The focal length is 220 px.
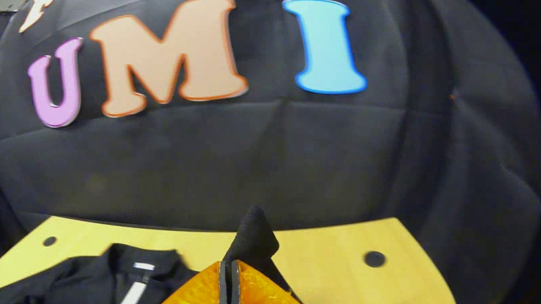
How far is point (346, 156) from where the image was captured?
1.642 feet

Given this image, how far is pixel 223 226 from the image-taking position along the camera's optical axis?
512 mm

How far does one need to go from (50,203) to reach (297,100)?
841 mm

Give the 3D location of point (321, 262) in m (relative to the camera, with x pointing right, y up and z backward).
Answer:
(0.109, -0.228, -0.367)

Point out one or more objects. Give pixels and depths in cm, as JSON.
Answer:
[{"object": "desk", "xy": [336, 260], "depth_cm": 37.1}]

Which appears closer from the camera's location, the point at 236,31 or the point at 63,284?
the point at 63,284

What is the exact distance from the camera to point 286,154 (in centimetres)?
48.7

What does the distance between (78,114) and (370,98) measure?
726mm

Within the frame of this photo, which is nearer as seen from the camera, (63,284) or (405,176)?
(63,284)

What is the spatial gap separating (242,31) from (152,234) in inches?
22.64

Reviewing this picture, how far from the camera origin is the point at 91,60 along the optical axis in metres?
0.382

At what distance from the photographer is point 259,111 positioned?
46.3 centimetres

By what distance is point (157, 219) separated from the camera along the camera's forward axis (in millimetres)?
495

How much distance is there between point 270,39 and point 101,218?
70.2 centimetres

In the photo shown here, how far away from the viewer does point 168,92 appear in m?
0.430

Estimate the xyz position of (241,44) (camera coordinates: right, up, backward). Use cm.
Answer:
(-4.6, 26.5, -42.7)

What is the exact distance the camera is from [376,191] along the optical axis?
53.3 cm
